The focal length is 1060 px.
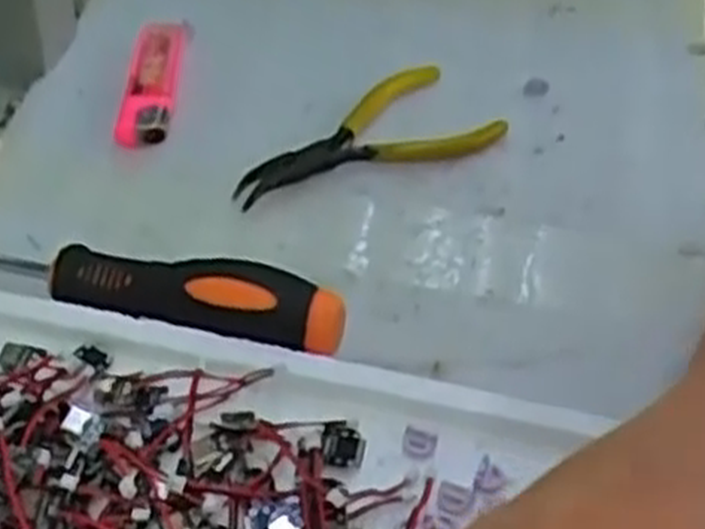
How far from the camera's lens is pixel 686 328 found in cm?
38.0

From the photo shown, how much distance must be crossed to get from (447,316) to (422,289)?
0.016m

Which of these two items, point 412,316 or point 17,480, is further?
point 412,316

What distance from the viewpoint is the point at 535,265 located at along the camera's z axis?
0.404 m

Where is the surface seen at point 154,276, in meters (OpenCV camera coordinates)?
(-0.068, 0.004, 0.360)

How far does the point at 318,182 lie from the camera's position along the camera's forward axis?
429 mm

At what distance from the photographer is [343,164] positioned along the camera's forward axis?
0.433 m

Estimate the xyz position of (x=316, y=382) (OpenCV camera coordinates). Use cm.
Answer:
(-1.1, 3.7, 33.7)

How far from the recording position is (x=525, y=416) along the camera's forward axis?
0.329m

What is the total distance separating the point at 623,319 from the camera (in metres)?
0.381

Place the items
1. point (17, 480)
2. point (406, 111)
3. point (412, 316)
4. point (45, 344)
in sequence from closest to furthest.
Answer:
point (17, 480) < point (45, 344) < point (412, 316) < point (406, 111)

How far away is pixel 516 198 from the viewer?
1.406 ft

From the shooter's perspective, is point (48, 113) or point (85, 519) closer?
point (85, 519)

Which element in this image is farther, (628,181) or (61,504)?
(628,181)

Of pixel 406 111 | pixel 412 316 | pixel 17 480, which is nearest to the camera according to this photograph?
pixel 17 480

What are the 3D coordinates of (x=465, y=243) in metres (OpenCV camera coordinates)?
(0.043, -0.008, 0.410)

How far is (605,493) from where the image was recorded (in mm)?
171

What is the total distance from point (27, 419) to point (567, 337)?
0.187 meters

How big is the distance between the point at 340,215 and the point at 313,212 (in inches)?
0.42

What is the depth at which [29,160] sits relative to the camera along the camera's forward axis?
422mm

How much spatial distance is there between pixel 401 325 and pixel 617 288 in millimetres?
82

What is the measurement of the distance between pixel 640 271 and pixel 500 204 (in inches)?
2.34

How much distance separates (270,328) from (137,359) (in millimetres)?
45
